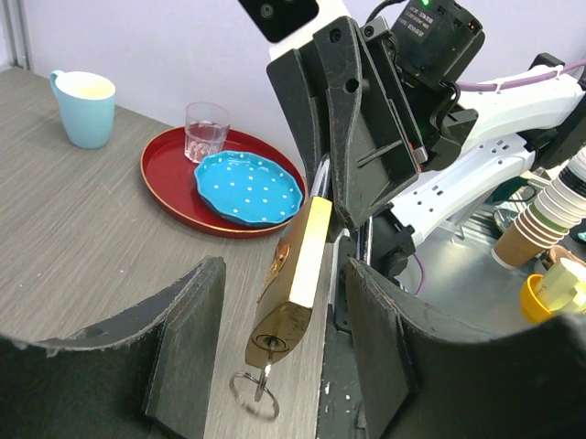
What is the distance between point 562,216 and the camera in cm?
67.2

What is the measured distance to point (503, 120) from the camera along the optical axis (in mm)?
378

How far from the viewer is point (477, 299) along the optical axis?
2.221 ft

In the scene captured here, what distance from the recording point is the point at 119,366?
0.056 meters

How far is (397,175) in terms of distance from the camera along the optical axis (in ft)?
0.684

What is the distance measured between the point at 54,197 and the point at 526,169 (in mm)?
663

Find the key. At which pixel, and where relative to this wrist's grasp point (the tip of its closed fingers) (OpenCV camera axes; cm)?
(262, 362), offset (-1.0, 3.9, -0.3)

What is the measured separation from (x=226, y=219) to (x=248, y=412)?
0.971 feet

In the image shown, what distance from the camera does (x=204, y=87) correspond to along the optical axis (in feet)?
2.391

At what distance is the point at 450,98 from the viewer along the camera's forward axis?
0.969ft

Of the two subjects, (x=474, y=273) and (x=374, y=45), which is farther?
(x=474, y=273)

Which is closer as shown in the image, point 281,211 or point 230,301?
point 230,301

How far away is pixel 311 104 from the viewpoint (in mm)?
199

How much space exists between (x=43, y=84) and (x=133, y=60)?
180 millimetres

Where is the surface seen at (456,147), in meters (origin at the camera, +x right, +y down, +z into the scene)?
(0.152, -0.069, 0.335)

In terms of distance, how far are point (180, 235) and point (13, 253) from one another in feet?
0.678

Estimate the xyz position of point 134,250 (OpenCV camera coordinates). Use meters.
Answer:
(-0.224, 0.040, 0.502)

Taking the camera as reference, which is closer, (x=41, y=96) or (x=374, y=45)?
(x=374, y=45)

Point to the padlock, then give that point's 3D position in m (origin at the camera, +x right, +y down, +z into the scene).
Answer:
(295, 274), at (0.000, 0.018, 0.124)
